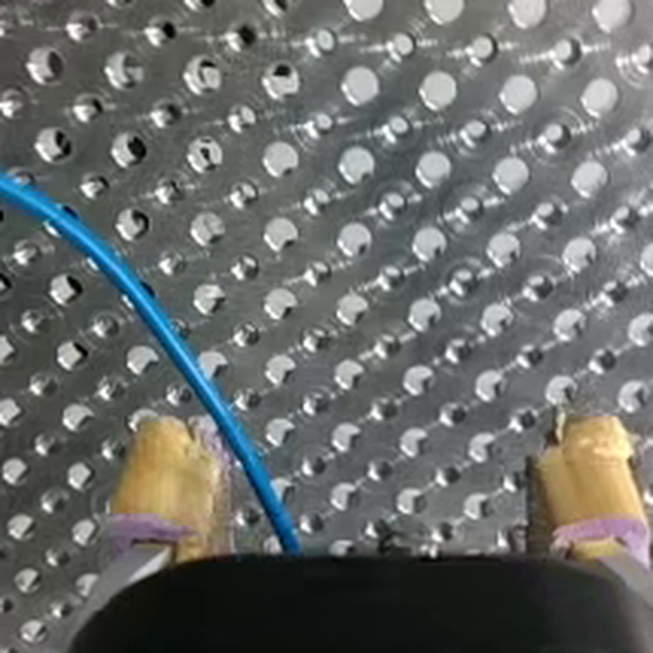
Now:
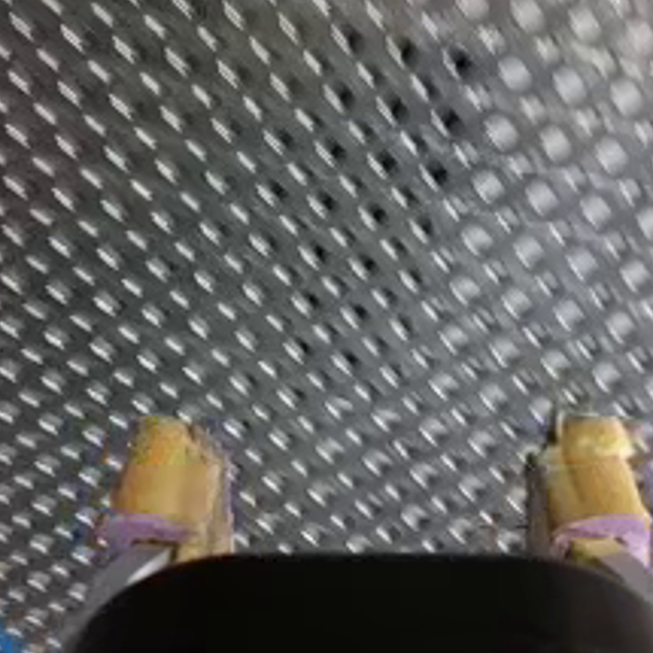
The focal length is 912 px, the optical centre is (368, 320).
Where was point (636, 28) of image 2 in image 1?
out of view
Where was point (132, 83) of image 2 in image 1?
out of view
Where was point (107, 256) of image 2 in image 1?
out of view
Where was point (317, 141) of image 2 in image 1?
out of view
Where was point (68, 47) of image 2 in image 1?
out of view
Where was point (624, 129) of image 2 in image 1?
out of view
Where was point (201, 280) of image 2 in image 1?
out of view
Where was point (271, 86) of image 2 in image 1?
out of view
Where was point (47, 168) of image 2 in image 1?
out of view
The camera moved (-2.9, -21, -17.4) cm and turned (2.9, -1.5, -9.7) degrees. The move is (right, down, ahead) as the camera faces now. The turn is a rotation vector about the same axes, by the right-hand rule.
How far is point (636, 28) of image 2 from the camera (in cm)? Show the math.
Same point in image 1: out of view, so can't triangulate
Depth by eye ≈ 31.4 cm
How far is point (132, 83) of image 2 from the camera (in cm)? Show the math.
Same point in image 1: out of view, so can't triangulate
Depth by eye ≈ 34.5 cm
